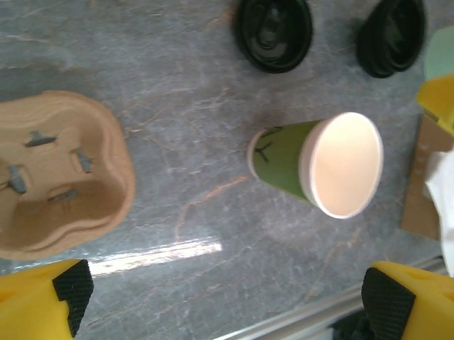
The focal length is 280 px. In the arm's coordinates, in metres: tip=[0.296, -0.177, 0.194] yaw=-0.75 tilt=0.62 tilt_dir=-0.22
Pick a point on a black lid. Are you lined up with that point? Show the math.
Black lid: pixel (273, 28)
Spot straight below the gripper: (131, 194)
Offset right in the picture ≈ 0.167 m
Offset up in the picture ≈ 0.154 m
Picture right, in the arm's axes = (cos(yaw), sin(yaw)) = (cos(-0.75), sin(-0.75)) = (0.732, -0.682)
Picture up, in the arm's axes = (-sin(yaw), cos(yaw)) = (0.682, 0.732)
Move = offset right × picture right + offset up × picture up = 0.167 × (0.732, -0.682) + 0.154 × (0.682, 0.732) = (0.227, -0.001) m
Target = tip + move = (0.296, -0.177) + (0.227, -0.001) = (0.523, -0.178) m
Length of the move = √(0.227² + (-0.001)²) = 0.227 m
Lined up (within 0.02 m)? 0.227 ≥ 0.02, so no
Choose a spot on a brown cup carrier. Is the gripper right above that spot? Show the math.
Brown cup carrier: pixel (68, 178)
Spot straight below the gripper: (131, 194)
Offset right in the picture ≈ -0.041 m
Offset up in the picture ≈ 0.011 m
Picture right, in the arm's axes = (cos(yaw), sin(yaw)) = (cos(-0.75), sin(-0.75)) = (0.732, -0.682)
Picture up, in the arm's axes = (-sin(yaw), cos(yaw)) = (0.682, 0.732)
Move = offset right × picture right + offset up × picture up = -0.041 × (0.732, -0.682) + 0.011 × (0.682, 0.732) = (-0.023, 0.036) m
Target = tip + move = (0.296, -0.177) + (-0.023, 0.036) = (0.273, -0.141) m
Length of the move = √((-0.023)² + 0.036²) = 0.043 m
Lined up (within 0.02 m)? 0.043 ≥ 0.02, so no
